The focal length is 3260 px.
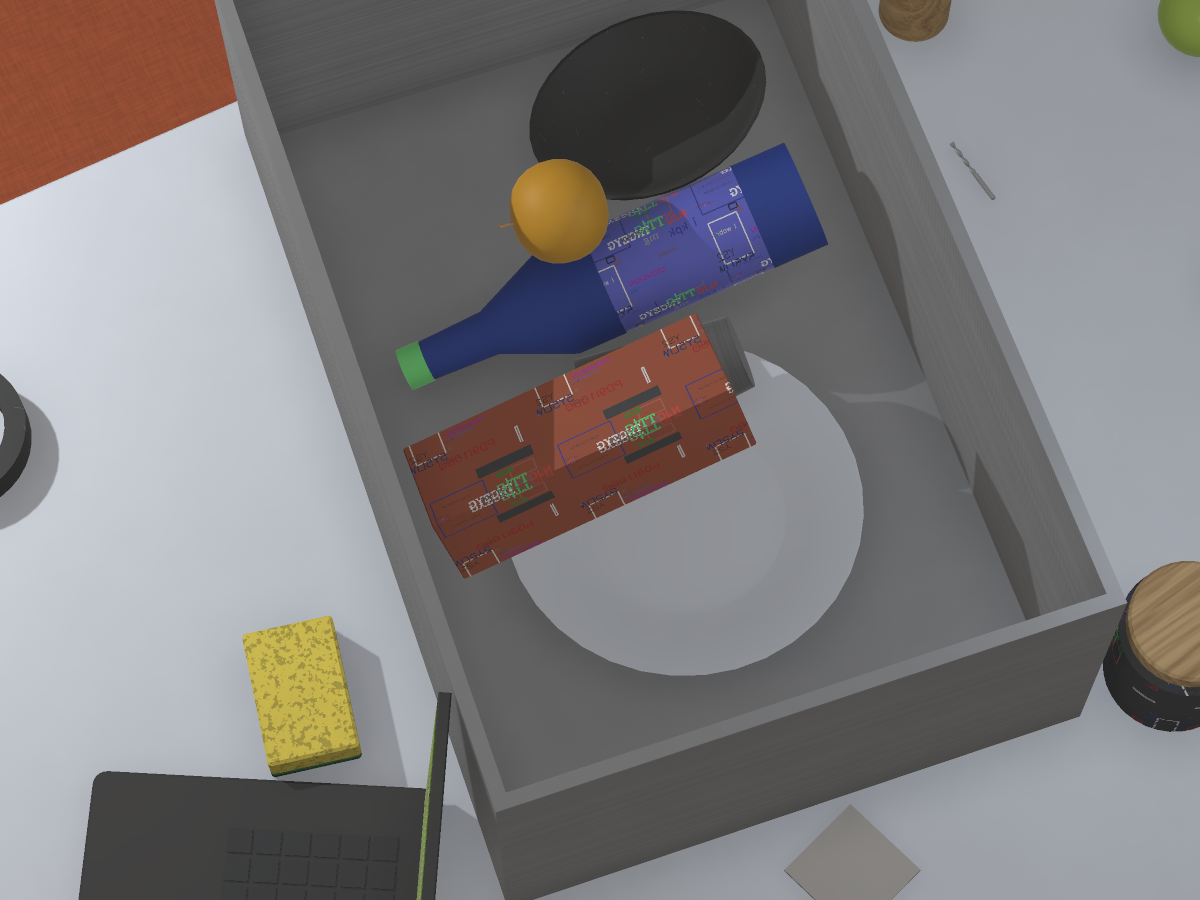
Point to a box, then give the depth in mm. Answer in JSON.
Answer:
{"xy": [578, 446], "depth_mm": 2075}

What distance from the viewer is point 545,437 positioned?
82.15 inches

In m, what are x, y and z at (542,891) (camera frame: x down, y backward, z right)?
(0.285, -2.104, -0.037)

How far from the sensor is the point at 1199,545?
7.242ft

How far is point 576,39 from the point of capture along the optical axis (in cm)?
235.0

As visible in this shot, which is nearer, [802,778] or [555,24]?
[802,778]

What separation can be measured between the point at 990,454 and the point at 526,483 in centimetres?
31.1

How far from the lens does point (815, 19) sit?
2238mm

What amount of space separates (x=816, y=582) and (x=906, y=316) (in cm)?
20.6

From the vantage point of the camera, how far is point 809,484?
2.21 metres

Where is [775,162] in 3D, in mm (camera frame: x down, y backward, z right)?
(-194, -2197, 118)

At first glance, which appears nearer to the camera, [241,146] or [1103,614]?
[1103,614]

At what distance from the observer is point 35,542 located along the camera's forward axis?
2.21 metres

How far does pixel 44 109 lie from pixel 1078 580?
5.246 feet

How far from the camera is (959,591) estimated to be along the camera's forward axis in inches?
86.32

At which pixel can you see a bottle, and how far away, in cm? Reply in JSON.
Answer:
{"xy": [638, 269], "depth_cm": 219.3}

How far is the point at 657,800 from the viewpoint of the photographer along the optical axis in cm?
200.3

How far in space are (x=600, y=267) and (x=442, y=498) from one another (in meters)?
0.22

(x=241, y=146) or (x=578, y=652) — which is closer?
(x=578, y=652)
